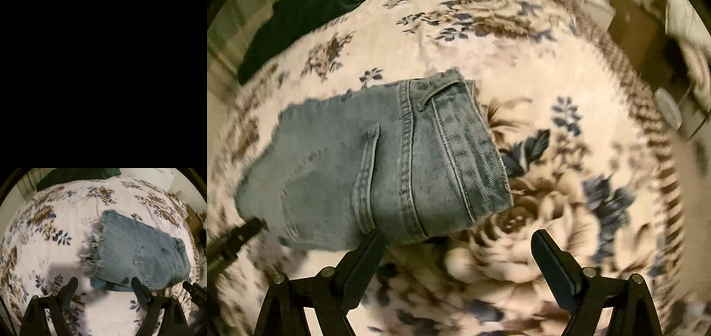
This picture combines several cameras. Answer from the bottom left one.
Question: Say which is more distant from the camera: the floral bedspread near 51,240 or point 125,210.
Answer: Point 125,210

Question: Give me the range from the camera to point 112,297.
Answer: 18.2 cm

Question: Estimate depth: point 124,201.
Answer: 32.7 cm

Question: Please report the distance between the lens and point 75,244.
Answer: 22.1 cm

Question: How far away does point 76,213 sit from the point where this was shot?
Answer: 26.6 cm

